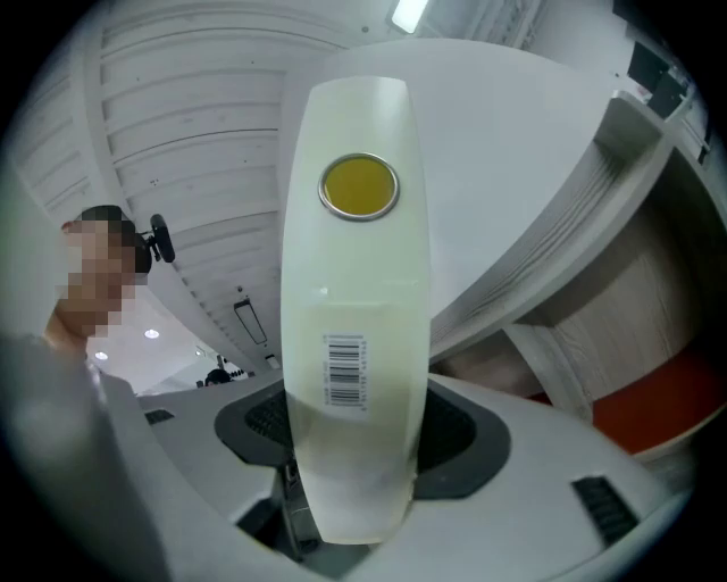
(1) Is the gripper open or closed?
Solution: The gripper seems to be closed around a pale object, with a dark pad showing on each side of it.
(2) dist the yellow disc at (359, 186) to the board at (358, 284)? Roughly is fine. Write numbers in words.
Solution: Five centimetres.
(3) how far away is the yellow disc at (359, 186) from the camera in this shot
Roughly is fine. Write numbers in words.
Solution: Eight centimetres.
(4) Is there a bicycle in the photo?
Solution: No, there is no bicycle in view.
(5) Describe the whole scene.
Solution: A pale, elongated object with a round yellow spot and a barcode sticker is held upright in front of a wide-angle camera, between dark gripper pads. A person with a blurred face is on the left, under a white ceiling with lights. On the right are a curved white surface and wood-grain panels, with a reddish-orange area below.
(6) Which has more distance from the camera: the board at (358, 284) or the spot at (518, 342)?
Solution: The spot at (518, 342).
